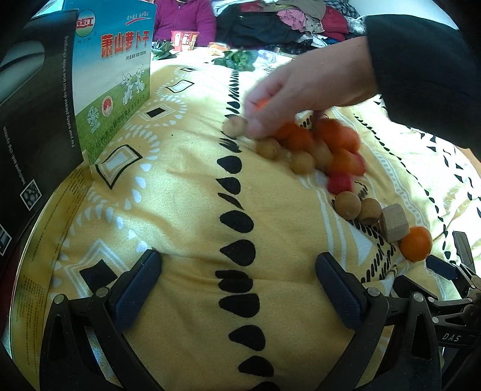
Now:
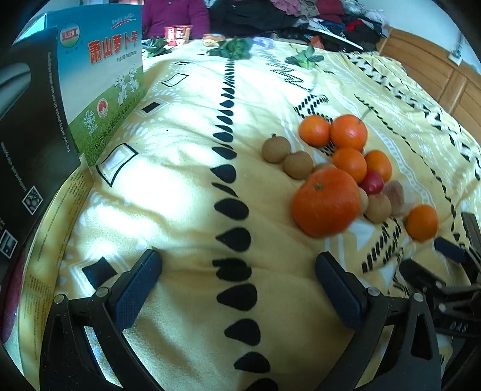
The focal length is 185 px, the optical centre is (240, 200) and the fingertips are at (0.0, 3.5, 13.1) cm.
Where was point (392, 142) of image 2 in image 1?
[388, 163]
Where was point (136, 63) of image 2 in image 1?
[144, 63]
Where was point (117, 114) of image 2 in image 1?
[120, 114]
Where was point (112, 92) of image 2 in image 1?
[118, 90]
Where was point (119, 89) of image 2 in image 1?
[125, 88]
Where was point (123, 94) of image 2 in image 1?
[128, 94]
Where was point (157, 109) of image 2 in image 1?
[162, 115]
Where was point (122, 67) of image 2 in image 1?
[131, 66]
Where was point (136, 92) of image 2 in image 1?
[140, 94]
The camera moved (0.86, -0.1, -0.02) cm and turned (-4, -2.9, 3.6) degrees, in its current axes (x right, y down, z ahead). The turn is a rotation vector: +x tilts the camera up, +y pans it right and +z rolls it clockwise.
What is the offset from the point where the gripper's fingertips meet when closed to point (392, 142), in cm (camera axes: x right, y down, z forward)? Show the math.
In image 1: (388, 163)
Lens distortion: too large to triangulate
Depth: about 19.8 cm
Right of the camera: about 22.9 cm
Down from the camera: about -8.7 cm
Offset = (right, down, depth) - fingertips = (22.9, -8.7, 19.8) - (0.0, 3.5, 13.1) = (22.9, -12.2, 6.7) cm
Would the fingertips close on that exact spot? no
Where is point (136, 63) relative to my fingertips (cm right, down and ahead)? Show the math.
In image 1: (144, 63)
Lens distortion: too large to triangulate
Depth: about 16.6 cm
Right of the camera: about -13.9 cm
Down from the camera: about -18.4 cm
Offset = (right, down, depth) - fingertips = (-13.9, -18.4, 16.6) - (0.0, 3.5, 13.1) = (-13.9, -21.9, 3.5) cm
Would the fingertips close on that exact spot? no
